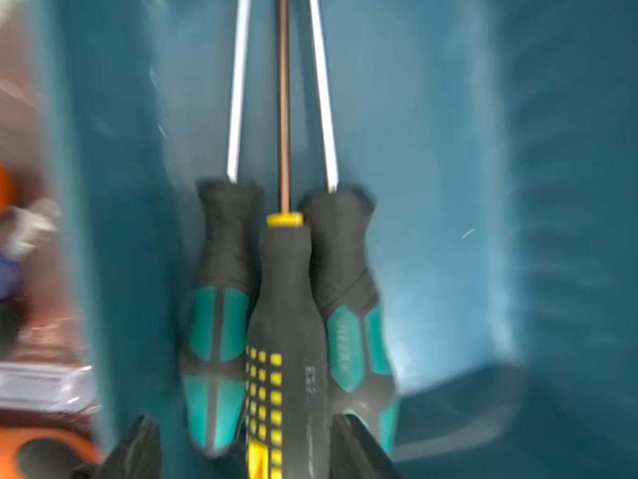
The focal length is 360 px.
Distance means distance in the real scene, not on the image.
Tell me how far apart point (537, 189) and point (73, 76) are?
16.3cm

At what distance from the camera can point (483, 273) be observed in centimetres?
17.2

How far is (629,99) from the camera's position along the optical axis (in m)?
0.123

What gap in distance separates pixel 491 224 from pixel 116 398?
15.4 cm

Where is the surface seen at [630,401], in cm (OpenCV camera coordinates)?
(9.5, 4.7, 13.9)

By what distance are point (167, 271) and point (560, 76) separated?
6.01 inches

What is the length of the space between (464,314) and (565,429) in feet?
0.157

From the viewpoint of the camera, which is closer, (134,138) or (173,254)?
(134,138)

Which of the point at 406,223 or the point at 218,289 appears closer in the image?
the point at 218,289

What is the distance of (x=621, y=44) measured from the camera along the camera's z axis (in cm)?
12.2

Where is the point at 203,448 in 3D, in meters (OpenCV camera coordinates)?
(-0.044, 0.073, 0.132)

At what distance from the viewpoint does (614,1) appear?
0.398 ft

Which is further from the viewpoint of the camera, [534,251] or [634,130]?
[534,251]

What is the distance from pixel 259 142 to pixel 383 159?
2.07 inches

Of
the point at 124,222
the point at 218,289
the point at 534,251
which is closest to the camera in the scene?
the point at 124,222

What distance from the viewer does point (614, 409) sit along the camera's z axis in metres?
0.144

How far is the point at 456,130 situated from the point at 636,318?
8.1 centimetres

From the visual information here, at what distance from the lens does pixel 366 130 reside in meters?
0.157

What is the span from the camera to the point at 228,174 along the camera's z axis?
14.3 centimetres

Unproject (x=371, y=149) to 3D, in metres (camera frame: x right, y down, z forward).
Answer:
(0.020, -0.035, 0.158)

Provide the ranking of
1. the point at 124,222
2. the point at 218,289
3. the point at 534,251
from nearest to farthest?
the point at 124,222, the point at 218,289, the point at 534,251

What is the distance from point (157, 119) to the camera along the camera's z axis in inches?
5.26

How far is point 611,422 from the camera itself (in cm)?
14.5
